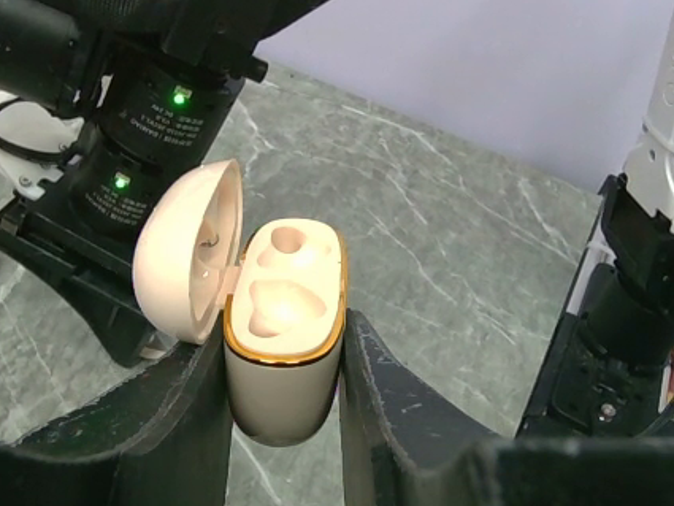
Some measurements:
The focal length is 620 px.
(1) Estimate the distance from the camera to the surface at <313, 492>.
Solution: 357 mm
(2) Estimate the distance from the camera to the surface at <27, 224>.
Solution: 312 mm
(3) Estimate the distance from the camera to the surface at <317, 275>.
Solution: 130 mm
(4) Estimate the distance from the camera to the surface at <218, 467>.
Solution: 114 mm
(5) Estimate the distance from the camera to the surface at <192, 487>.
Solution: 89 mm
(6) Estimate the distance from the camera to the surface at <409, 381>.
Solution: 100 mm
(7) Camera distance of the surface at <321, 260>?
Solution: 135 mm
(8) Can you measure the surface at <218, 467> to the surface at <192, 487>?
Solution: 26 mm
